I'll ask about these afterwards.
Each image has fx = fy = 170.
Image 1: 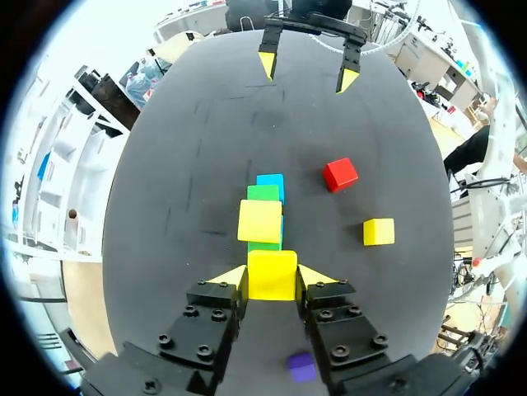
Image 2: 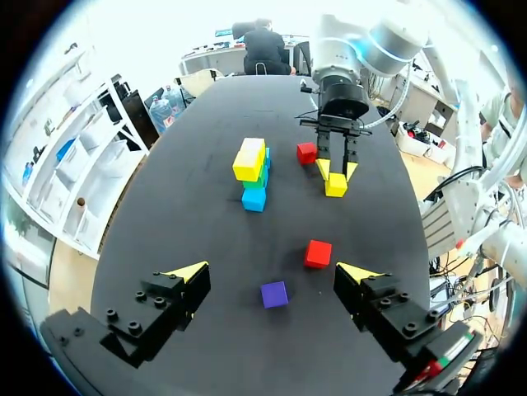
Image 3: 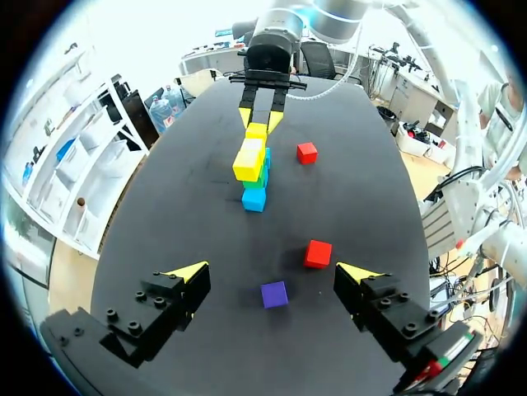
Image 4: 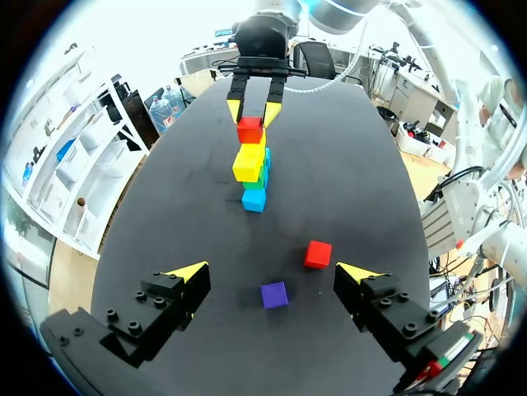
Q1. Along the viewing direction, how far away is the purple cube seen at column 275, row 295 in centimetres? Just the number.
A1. 19

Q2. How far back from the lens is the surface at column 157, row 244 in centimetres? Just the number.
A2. 26

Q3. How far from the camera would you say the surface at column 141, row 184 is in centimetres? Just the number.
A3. 33

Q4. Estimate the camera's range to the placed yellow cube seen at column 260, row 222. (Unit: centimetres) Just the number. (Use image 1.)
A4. 12

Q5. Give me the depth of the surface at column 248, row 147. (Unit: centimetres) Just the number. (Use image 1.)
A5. 24

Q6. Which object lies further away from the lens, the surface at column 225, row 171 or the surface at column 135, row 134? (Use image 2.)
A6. surface at column 135, row 134

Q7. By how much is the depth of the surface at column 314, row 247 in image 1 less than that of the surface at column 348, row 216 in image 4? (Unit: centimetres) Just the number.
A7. 7

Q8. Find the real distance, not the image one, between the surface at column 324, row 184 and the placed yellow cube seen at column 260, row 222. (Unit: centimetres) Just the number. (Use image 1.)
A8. 13

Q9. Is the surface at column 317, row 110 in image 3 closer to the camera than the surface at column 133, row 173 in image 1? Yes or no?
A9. No.

